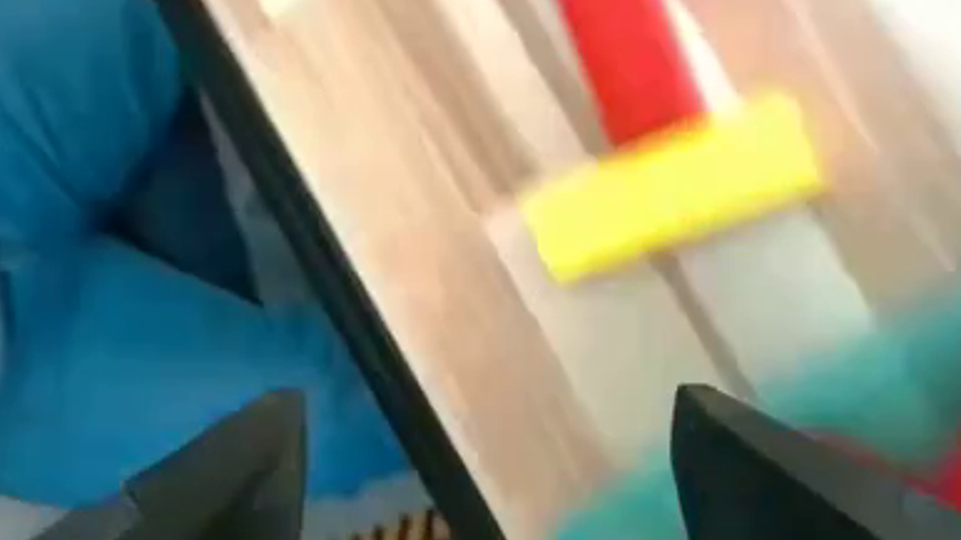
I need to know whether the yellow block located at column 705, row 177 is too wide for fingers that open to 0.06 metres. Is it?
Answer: No.
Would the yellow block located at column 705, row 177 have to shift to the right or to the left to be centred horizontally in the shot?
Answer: Left.
